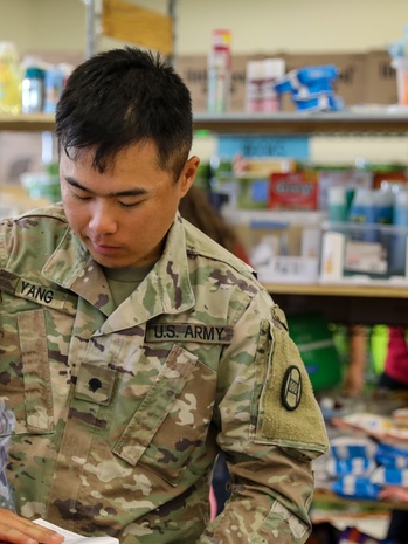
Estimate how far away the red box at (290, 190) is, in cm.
416.4
